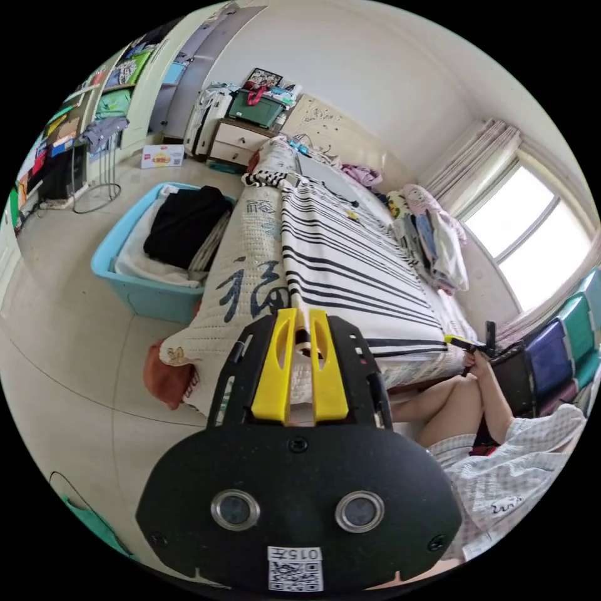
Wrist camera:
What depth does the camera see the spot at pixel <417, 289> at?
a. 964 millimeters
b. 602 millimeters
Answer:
b
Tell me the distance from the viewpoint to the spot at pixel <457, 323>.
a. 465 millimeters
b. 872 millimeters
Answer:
b
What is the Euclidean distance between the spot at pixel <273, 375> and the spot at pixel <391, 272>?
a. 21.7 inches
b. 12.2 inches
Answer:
a
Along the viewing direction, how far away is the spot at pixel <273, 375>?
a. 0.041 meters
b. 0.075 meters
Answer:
b
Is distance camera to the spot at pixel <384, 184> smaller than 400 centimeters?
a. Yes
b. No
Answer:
a
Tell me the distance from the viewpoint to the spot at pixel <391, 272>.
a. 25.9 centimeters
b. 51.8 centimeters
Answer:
b
